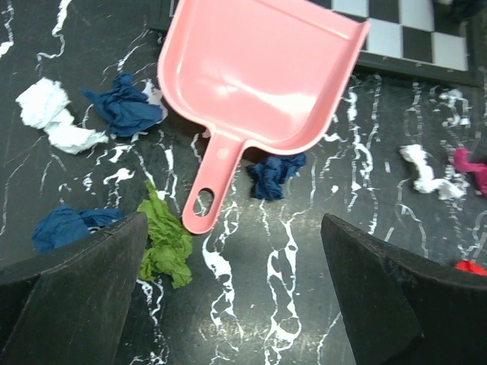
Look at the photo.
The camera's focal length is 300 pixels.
Q: How far forward is the blue scrap near <124, 106>, measured from the fingertips along where the gripper points?
A: about 11.1 cm
Q: Determine whether the white scrap near <44, 102> is within 40 cm of the end-effector fingertips. (yes/no)
A: yes
Q: Can you confirm the green scrap near <170, 251> lies to the right of the end effector? (yes/no)
A: no
Q: Moving forward 9.4 cm along where it's aimed, does the hand stay short of the pink dustpan near <256, 70>? (yes/no)
A: yes
